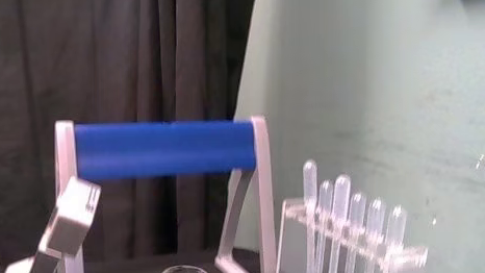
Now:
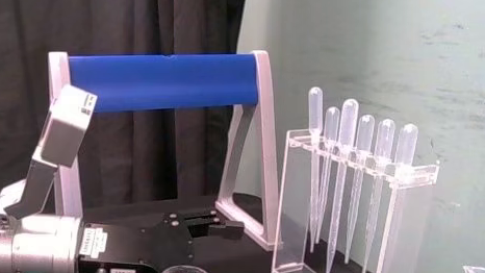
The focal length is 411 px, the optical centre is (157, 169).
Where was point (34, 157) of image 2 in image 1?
[41, 248]
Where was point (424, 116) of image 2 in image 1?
[419, 175]
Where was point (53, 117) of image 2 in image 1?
[59, 213]
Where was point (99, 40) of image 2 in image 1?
[104, 91]
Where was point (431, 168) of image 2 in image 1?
[420, 250]
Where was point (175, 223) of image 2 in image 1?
out of view
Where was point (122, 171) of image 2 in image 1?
[123, 219]
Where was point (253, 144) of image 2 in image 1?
[252, 201]
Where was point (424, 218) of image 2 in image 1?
out of view
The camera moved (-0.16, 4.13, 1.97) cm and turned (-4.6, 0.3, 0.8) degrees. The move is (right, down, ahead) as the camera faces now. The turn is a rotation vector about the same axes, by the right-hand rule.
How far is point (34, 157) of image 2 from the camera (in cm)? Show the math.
Match in image 1: (41, 248)
Lens distortion: small
With the camera's turn undone = (41, 248) rotated by (4.6, -0.3, -0.8) degrees = (41, 216)
Parallax in y = 216 - 157 = 59 px
Pixels from centre = 216 - 169 = 47 px
Depth = (focal length * move down - pixels from centre * move ahead) / parallax = (411 * 4.13 - 47 * 1.97) / 59 = (1697.43 - 92.59) / 59 = 1604.84 / 59 = 27.2 cm
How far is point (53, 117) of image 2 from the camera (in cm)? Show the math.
Match in image 1: (59, 213)
Lens distortion: small
With the camera's turn undone = (59, 213) rotated by (4.6, -0.3, -0.8) degrees = (58, 181)
Parallax in y = 181 - 117 = 64 px
Pixels from centre = 181 - 169 = 12 px
Depth = (focal length * move down - pixels from centre * move ahead) / parallax = (411 * 4.13 - 12 * 1.97) / 64 = (1697.43 - 23.64) / 64 = 1673.79 / 64 = 26.2 cm
